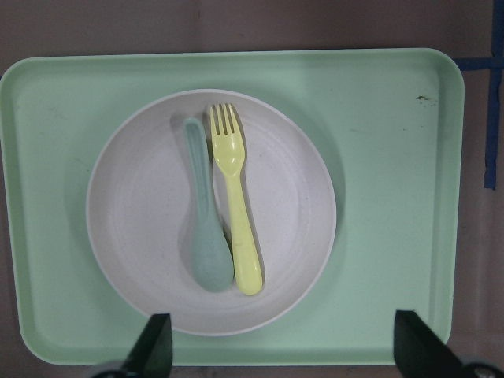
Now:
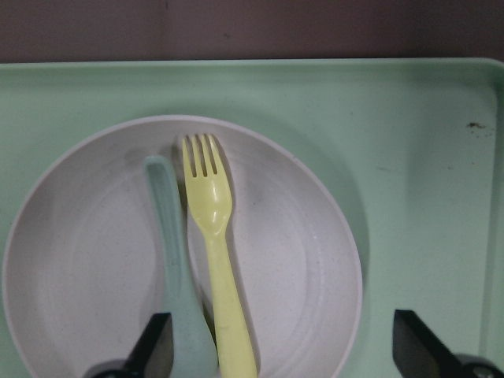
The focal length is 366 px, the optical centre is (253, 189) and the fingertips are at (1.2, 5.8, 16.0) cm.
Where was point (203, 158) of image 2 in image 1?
[224, 121]
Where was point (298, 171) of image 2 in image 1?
[292, 131]
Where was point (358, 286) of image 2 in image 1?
[333, 215]
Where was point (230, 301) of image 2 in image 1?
[243, 225]
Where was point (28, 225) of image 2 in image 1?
[103, 170]
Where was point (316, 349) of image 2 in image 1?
[306, 264]
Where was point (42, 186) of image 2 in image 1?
[113, 141]
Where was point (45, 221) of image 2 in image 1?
[114, 168]
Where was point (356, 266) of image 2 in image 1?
[332, 201]
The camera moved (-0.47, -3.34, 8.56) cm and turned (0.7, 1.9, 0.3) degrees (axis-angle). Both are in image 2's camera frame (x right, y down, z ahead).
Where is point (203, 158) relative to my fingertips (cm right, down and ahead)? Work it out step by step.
Match in image 1: (224, 121)
Lens distortion: small
With the camera's turn undone = (224, 121) rotated by (-0.7, -1.9, -0.3) degrees = (211, 126)
Parallax in y = 126 - 158 = -32 px
Pixels from centre = 126 - 189 = -63 px
Depth = (focal length * move down - pixels from centre * move ahead) / parallax = (366 * (-3.34) - (-63) * 8.56) / (-32) = (-1222.44 - (-539.28)) / (-32) = -683.16 / (-32) = 21.3 cm
Right of the camera = (x - centre x) * depth / focal length = (203 - 253) * 21.3 / 366 = -2.9 cm
Down from the camera = (y - centre y) * depth / focal length = (158 - 189) * 21.3 / 366 = -1.8 cm
From the fingertips = (right, down, depth) - fingertips = (-2.9, -1.8, 21.3) - (1.2, 5.8, 16.0) = (-4.1, -7.6, 5.3) cm
Would the fingertips close on that exact spot? no
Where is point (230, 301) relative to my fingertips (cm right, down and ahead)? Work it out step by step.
Match in image 1: (243, 225)
Lens distortion: small
With the camera's turn undone = (243, 225) rotated by (-0.7, -1.9, -0.3) degrees = (231, 230)
Parallax in y = 230 - 301 = -71 px
Pixels from centre = 230 - 189 = 41 px
Depth = (focal length * move down - pixels from centre * move ahead) / parallax = (366 * (-3.34) - 41 * 8.56) / (-71) = (-1222.44 - 350.96) / (-71) = -1573.4 / (-71) = 22.2 cm
Right of the camera = (x - centre x) * depth / focal length = (230 - 253) * 22.2 / 366 = -1.4 cm
Down from the camera = (y - centre y) * depth / focal length = (301 - 189) * 22.2 / 366 = 6.8 cm
From the fingertips = (right, down, depth) - fingertips = (-1.4, 6.8, 22.2) - (1.2, 5.8, 16.0) = (-2.6, 1.0, 6.2) cm
Would the fingertips close on that exact spot? no
